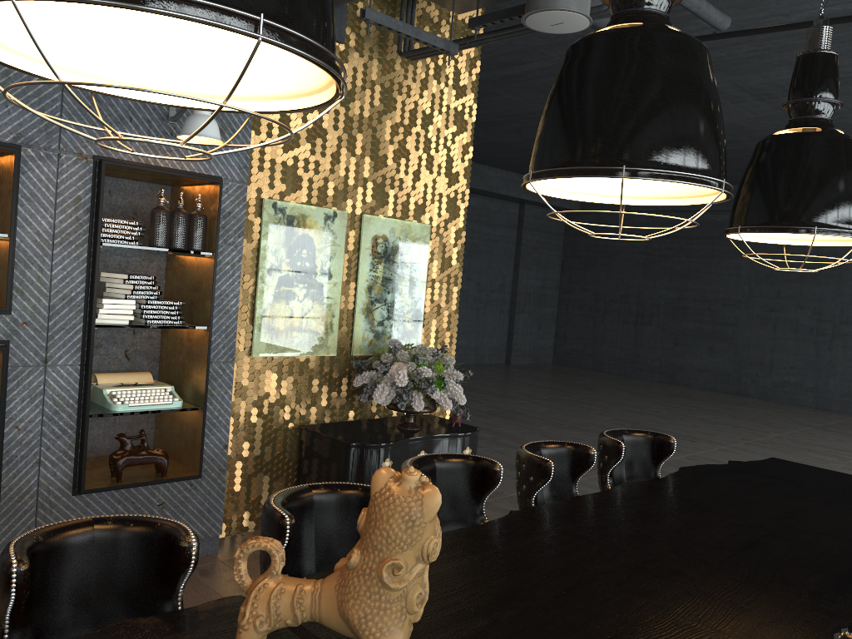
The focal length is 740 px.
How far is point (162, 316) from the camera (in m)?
4.402
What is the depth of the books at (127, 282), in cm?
427.0
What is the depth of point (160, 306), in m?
4.400
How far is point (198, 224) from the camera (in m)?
4.388
